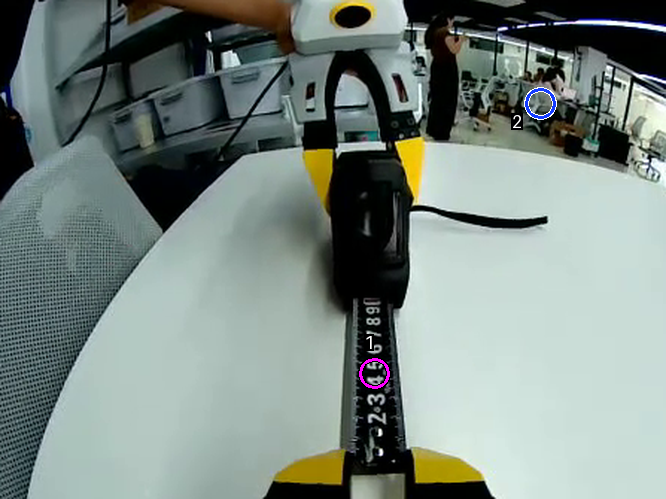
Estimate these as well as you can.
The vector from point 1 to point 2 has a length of 514 centimeters.
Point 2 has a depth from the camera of 362 centimeters.
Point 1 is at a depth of 14 centimeters.
